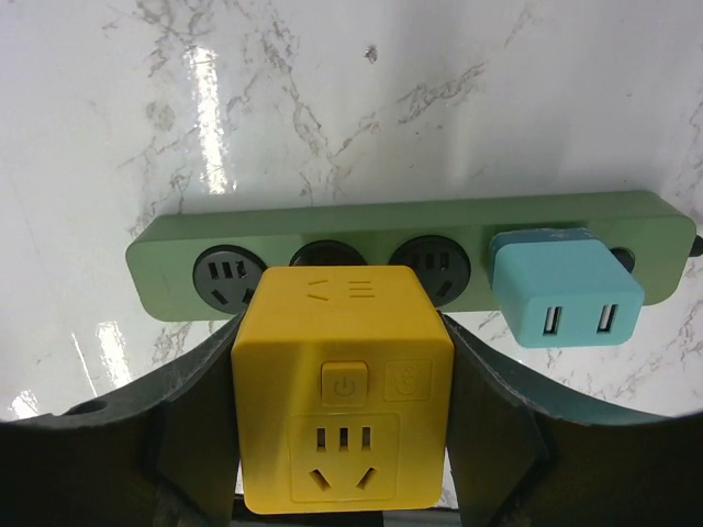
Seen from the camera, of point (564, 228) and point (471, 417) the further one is point (564, 228).
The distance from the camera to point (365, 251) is 7.4 in.
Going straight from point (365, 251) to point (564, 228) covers 3.3 in.
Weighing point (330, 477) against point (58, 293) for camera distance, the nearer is point (330, 477).
